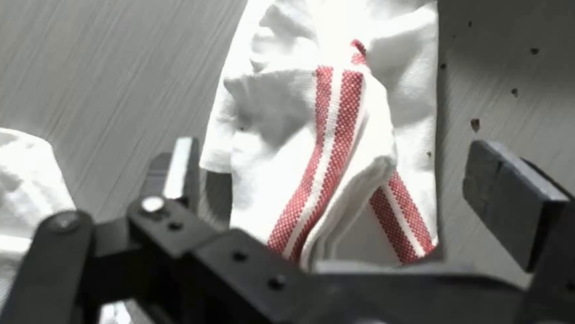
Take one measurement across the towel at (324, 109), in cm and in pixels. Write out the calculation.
True size: about 14.1 cm
Endpoints: (212, 109), (435, 109)
Size in the image = 435 - 212 = 223 px
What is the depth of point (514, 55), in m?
0.310
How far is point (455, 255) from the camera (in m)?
0.319
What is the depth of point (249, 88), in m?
0.297
